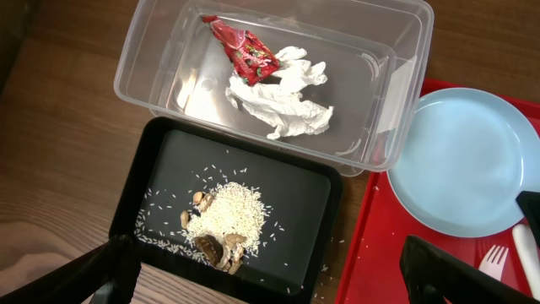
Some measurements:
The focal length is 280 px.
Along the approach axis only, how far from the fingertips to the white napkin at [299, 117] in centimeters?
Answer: approximately 26.3 cm
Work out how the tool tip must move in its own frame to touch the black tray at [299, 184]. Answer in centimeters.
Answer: right by 3.9 cm, down by 13.0 cm, forward by 24.5 cm
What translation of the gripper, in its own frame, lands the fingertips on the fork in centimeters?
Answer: right by 27.3 cm, down by 19.8 cm, forward by 16.9 cm
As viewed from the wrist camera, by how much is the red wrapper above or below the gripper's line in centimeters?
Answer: up by 2.2 cm
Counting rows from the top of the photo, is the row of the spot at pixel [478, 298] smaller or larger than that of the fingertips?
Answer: larger
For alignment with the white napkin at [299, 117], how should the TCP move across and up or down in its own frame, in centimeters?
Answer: right by 3.6 cm, down by 4.2 cm
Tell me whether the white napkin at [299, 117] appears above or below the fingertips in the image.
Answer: above
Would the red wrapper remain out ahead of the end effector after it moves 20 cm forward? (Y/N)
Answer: Y
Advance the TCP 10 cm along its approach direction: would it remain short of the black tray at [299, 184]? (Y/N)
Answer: Y
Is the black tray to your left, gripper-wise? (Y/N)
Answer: N
